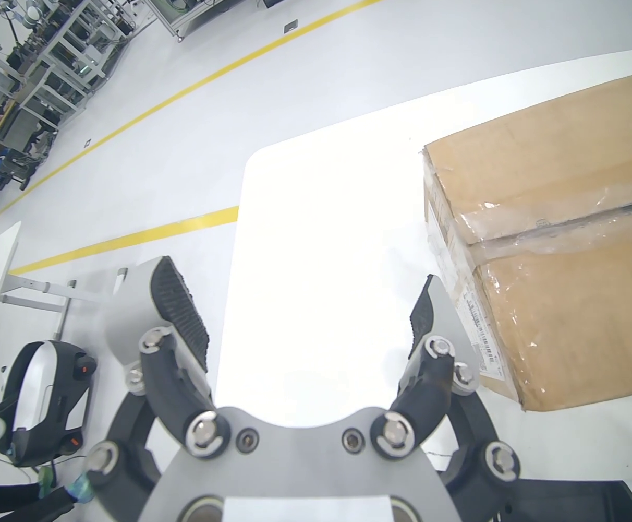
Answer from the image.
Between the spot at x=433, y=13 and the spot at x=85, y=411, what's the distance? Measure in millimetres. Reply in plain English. That's roughly 3131 millimetres.
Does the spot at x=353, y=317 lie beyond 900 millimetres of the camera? no
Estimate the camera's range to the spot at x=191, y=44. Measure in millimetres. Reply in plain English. I'd say 2489 millimetres.
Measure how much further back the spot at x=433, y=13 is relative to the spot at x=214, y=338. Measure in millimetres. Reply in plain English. Estimated 192 millimetres.
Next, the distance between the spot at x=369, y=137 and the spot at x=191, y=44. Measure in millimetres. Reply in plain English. My estimate is 3209 millimetres.
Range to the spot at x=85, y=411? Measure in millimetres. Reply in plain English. It's roughly 1324 millimetres from the lens.
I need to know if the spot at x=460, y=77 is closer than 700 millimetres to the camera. no
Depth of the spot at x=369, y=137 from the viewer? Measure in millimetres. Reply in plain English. It's about 488 millimetres away.
